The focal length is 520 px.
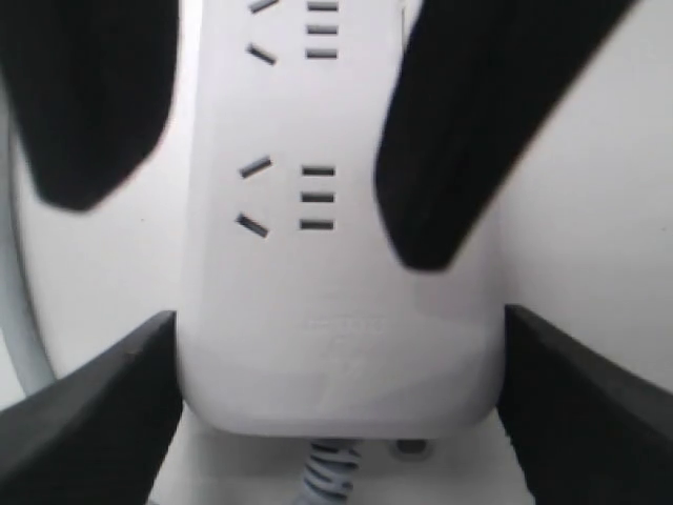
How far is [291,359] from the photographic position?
0.10 m

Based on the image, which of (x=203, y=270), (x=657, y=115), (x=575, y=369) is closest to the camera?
(x=575, y=369)

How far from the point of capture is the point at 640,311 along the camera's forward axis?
5.64 inches

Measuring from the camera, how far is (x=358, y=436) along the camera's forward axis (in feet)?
0.34

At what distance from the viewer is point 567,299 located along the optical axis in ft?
0.47

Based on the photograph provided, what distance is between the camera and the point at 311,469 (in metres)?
0.12

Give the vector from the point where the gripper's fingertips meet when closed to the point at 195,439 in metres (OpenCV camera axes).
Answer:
(-0.037, 0.022, 0.014)

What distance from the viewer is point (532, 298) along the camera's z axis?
0.14m

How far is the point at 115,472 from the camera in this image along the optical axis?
8.9 cm

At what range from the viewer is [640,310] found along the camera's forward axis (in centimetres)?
14.3

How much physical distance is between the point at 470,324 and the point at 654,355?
7.0 cm

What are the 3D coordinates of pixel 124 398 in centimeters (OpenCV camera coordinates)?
(-3.7, 3.0, 9.2)

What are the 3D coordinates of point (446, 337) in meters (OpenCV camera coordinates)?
(0.022, 0.022, 0.104)

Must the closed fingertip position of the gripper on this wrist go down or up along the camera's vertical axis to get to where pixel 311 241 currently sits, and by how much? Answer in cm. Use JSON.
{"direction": "up", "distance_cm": 2.9}

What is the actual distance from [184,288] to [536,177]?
104 millimetres

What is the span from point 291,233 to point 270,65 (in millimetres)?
42

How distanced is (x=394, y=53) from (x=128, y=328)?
0.329 ft

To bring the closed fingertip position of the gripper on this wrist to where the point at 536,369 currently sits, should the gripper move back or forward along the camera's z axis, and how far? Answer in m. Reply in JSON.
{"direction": "back", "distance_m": 0.020}

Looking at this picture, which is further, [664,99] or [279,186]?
[664,99]

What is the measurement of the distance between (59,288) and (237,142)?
0.07 m

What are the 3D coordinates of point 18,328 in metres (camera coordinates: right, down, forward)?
(-0.085, 0.027, 0.141)

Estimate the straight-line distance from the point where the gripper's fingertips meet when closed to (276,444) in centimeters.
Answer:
3.1

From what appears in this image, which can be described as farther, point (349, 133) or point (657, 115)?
point (657, 115)

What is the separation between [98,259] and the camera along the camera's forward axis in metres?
0.15

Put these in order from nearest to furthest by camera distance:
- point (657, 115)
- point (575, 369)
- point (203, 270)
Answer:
point (575, 369) < point (203, 270) < point (657, 115)

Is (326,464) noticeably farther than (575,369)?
Yes
